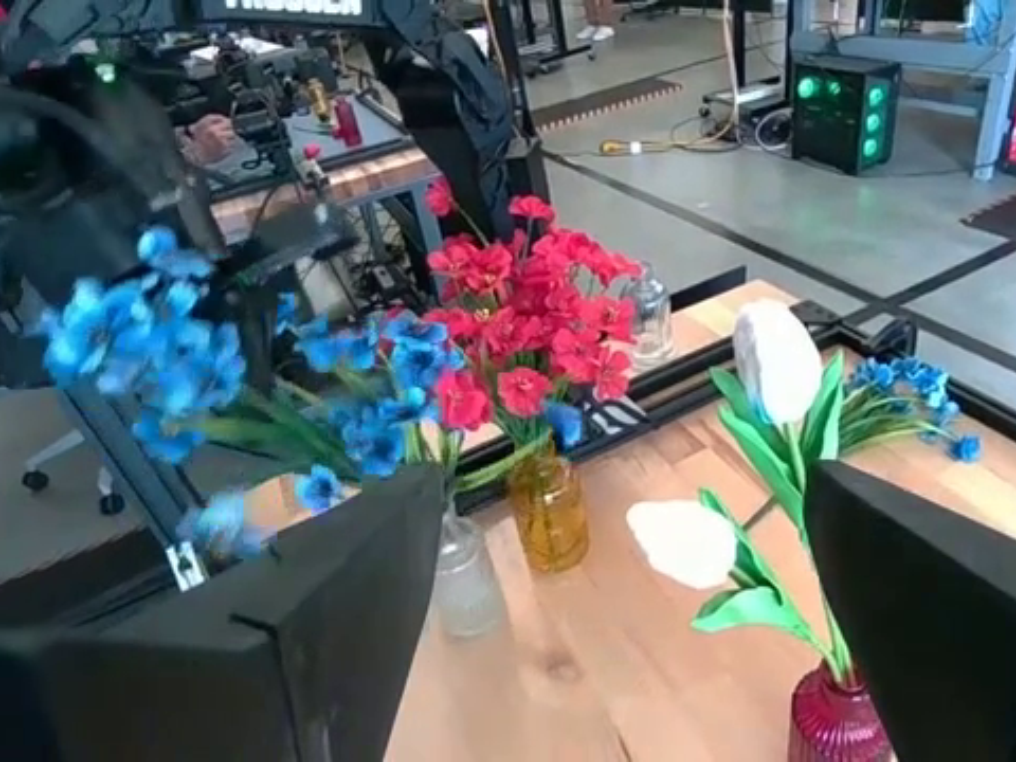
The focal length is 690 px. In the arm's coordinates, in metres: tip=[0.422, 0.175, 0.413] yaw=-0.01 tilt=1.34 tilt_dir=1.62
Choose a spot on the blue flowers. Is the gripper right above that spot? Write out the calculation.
Blue flowers: pixel (130, 348)
Going straight down, the gripper lands: below the image
Gap right in the image ≈ -0.214 m
Gap up in the image ≈ 0.174 m
Image right, in the arm's axes = (cos(yaw), sin(yaw)) = (cos(-0.01), sin(-0.01)) = (1.000, -0.010)
Image up, in the arm's axes = (-sin(yaw), cos(yaw)) = (0.010, 1.000)
Move = gap right · image right + gap up · image up = -0.214 · (1.000, -0.010) + 0.174 · (0.010, 1.000) = (-0.212, 0.176) m
New position = tip + move = (0.422, 0.175) + (-0.212, 0.176) = (0.210, 0.351) m
Distance to move = √((-0.212)² + 0.176²) = 0.276 m
Lined up (within 0.02 m)? 0.276 ≥ 0.02, so no
